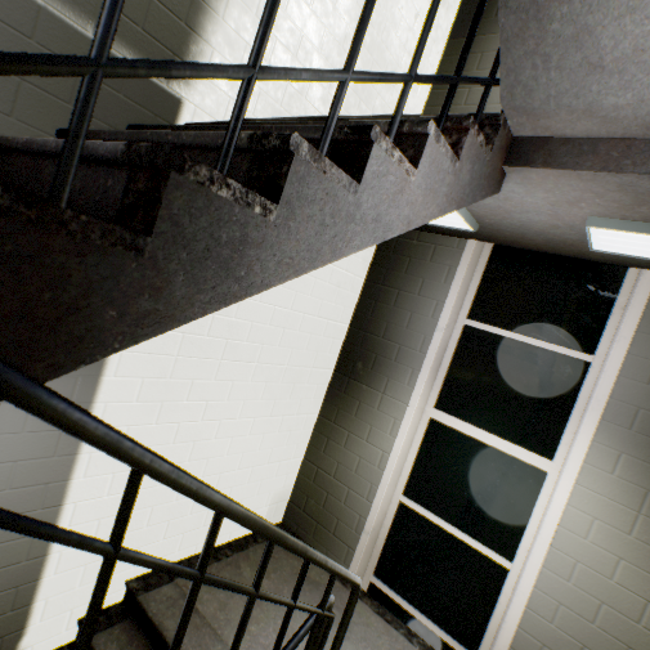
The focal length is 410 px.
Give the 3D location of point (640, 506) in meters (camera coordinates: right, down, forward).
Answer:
(2.09, 1.21, 2.94)

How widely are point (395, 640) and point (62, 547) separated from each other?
8.77 ft

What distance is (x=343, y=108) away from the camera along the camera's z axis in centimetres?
329

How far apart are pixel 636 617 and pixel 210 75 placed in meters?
3.90

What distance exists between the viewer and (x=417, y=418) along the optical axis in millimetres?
3928

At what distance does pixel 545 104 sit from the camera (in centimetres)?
179

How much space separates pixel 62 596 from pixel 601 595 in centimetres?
362

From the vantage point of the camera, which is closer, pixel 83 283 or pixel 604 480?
pixel 83 283

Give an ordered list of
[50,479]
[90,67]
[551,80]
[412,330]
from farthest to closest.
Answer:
1. [412,330]
2. [50,479]
3. [551,80]
4. [90,67]

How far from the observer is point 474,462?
3.71 m

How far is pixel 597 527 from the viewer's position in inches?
120

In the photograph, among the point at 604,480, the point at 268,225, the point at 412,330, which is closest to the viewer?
the point at 268,225

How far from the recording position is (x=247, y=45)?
2456mm

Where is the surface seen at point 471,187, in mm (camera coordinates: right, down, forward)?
(653, -624, 1911)

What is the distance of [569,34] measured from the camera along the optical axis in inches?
60.9

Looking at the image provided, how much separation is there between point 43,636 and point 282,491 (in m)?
2.25

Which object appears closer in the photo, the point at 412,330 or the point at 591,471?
the point at 591,471

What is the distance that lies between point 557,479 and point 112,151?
3622 mm

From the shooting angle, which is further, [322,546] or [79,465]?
[322,546]

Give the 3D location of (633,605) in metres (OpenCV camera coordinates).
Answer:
(2.01, 1.84, 2.90)

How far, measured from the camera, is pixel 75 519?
249cm

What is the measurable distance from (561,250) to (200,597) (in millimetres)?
3792

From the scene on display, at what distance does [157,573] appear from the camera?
3.15 m
